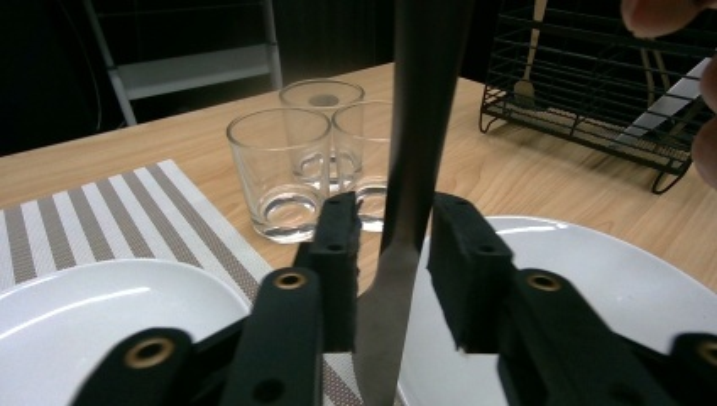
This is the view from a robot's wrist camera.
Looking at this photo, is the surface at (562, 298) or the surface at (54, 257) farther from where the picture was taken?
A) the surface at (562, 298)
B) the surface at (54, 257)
B
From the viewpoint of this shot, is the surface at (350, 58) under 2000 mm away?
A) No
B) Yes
A
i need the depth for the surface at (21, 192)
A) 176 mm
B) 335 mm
B
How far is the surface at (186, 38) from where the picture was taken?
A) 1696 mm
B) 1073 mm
A
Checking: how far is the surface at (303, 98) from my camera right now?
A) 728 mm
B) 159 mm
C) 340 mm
C
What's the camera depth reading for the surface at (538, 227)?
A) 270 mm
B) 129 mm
A
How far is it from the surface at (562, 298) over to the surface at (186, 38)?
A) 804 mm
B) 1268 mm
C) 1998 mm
C
